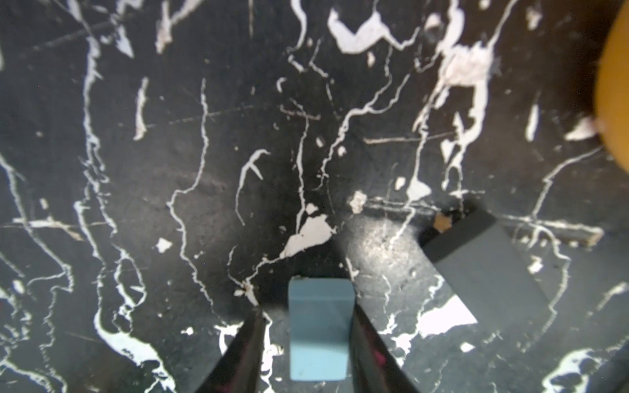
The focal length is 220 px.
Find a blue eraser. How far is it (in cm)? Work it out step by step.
Position in the image: (322, 299)
Endpoints: (290, 329), (350, 330)
Size in pixels = sqrt((350 - 290)^2 + (330 - 329)^2) = 60 px
Real size ≈ 2.2 cm
Depth = focal length * real size / size in pixels = 220 * 2.2 / 60 = 8.1 cm
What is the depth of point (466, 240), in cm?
7.2
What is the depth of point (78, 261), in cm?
8.4
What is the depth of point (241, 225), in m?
0.08
